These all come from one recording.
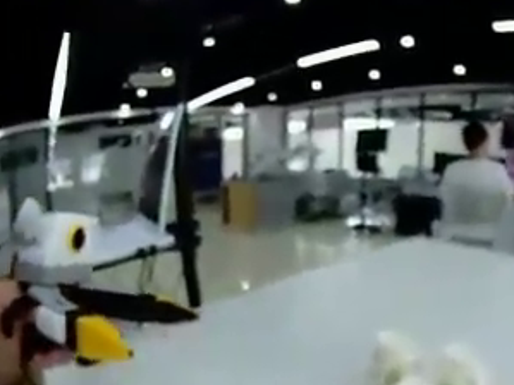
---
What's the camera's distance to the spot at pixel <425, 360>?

around 12.6in

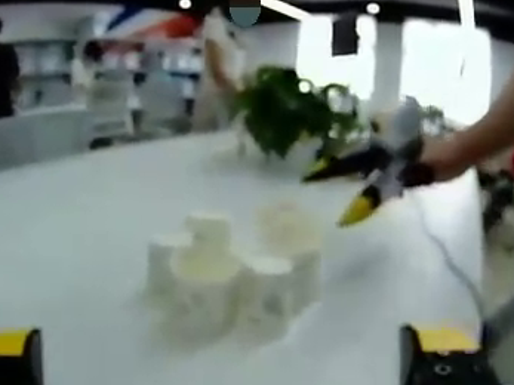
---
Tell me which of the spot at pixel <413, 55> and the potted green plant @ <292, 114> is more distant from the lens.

the spot at pixel <413, 55>

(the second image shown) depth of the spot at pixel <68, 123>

around 37.7in

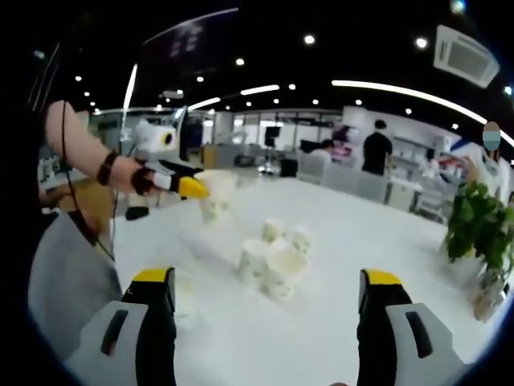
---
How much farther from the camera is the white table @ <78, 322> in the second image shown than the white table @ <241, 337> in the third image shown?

4.1in

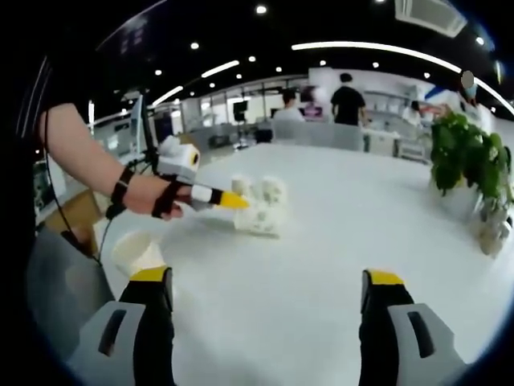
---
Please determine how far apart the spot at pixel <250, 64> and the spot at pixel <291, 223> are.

around 206.2in

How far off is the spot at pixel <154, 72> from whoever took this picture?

around 114.8in

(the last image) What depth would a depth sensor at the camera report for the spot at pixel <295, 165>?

around 27.8in

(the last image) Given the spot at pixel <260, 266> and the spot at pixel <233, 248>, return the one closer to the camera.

the spot at pixel <260, 266>

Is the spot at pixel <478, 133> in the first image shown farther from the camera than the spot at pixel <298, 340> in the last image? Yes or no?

yes

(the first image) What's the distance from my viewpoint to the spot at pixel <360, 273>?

around 32.6in

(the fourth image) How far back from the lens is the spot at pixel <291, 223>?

around 13.8in

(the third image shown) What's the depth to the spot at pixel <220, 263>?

around 13.9in

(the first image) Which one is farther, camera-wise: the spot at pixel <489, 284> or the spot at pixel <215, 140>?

the spot at pixel <215, 140>

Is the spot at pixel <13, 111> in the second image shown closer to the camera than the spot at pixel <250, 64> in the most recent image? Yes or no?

yes

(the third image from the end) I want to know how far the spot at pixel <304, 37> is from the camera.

around 222.3in

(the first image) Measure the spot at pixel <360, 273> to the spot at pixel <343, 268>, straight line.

around 2.6in

